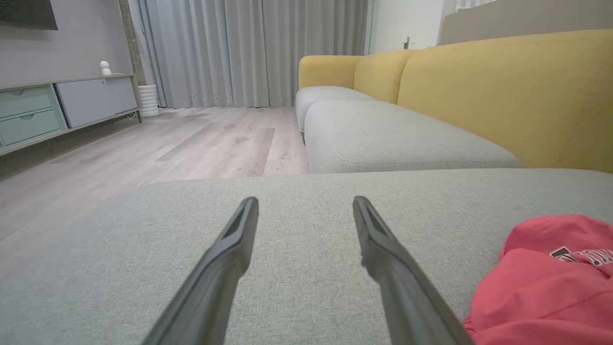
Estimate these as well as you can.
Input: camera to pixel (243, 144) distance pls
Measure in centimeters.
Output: approximately 192.0 centimeters
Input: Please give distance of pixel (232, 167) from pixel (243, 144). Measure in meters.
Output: approximately 0.484 meters
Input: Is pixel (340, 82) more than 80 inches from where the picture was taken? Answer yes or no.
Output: yes
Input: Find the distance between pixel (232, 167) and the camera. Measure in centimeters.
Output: approximately 147.7 centimeters
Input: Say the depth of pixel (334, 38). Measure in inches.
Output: approximately 137.9 inches
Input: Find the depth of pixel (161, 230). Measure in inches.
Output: approximately 11.7 inches
